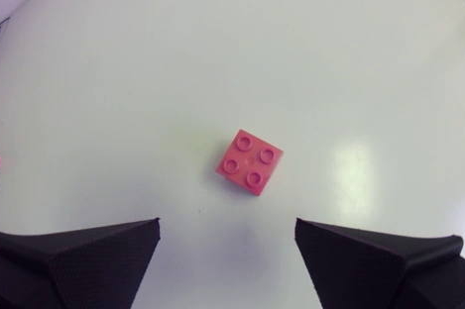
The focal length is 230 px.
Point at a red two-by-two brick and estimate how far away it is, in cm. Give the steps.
Position in the image: (249, 162)
Edge pixels: (236, 184), (262, 140)
Span in the image = √((262 - 236)² + (184 - 140)²) = 51 px
Physical span ≈ 3.1 cm
Depth = focal length · physical span / span in the image = 230 · 3.1 / 51 = 14.0 cm
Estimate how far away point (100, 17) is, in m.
0.23
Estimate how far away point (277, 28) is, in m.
0.19
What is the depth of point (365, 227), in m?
0.16
